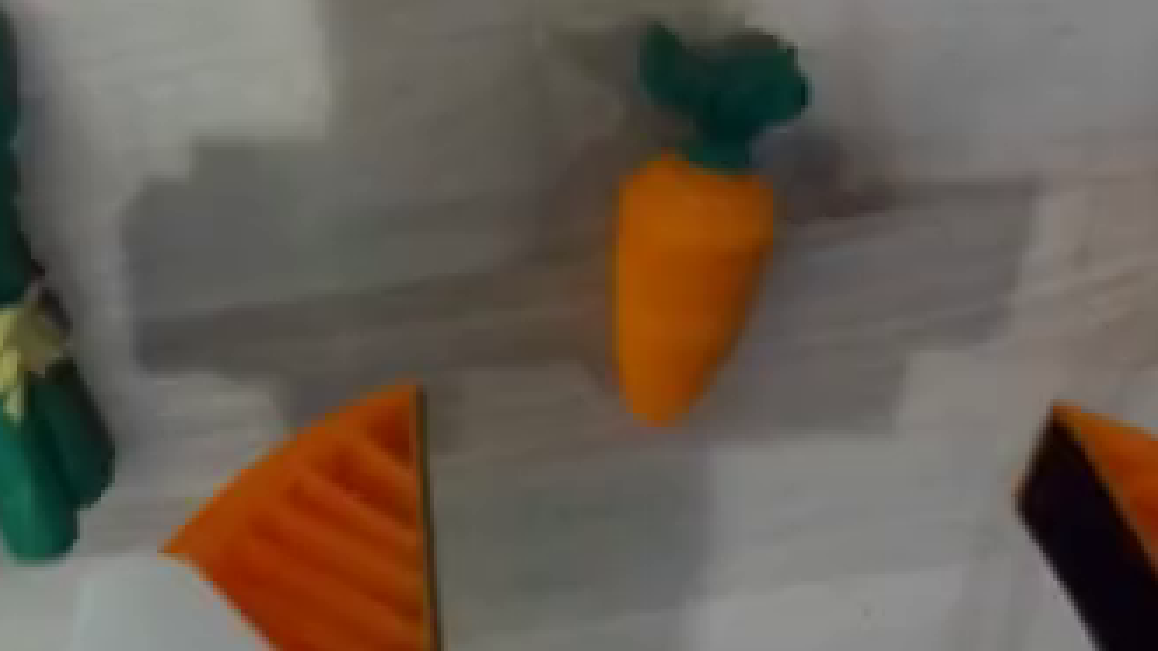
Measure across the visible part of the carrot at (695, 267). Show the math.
True size: about 6.9 cm
Edges: (672, 422), (730, 41)
Size in pixels = sqrt((730 - 672)^2 + (422 - 41)^2) = 385 px
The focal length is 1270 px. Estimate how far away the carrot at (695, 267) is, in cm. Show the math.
Depth = focal length * true size / size in pixels = 1270 * 6.9 / 385 = 22.8 cm
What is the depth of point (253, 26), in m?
0.228
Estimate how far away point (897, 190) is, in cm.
25.2
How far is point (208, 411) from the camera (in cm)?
25.6
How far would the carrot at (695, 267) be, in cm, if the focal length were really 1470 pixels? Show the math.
Depth = focal length * true size / size in pixels = 1470 * 6.9 / 385 = 26.3 cm
